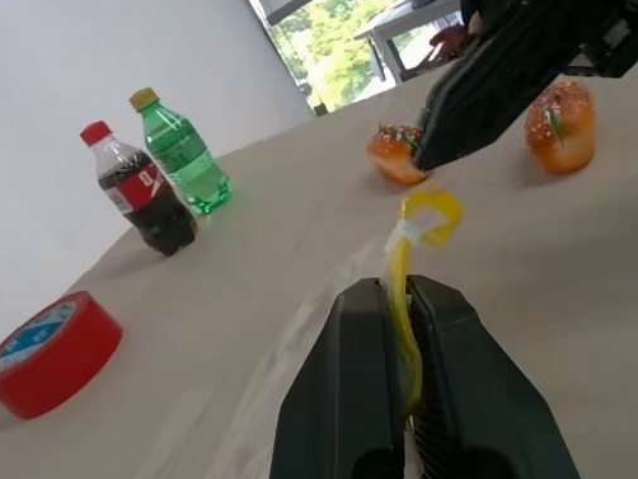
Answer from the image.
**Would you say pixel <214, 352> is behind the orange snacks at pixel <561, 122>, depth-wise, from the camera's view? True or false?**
true

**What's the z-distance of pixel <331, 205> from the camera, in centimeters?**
It's roughly 45.6 centimeters from the lens.

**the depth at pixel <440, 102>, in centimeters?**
Pixel <440, 102> sits about 16.5 centimeters away.

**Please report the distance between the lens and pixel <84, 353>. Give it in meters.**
About 0.443 meters from the camera.

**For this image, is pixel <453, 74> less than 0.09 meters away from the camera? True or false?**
false

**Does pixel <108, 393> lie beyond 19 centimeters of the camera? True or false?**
true

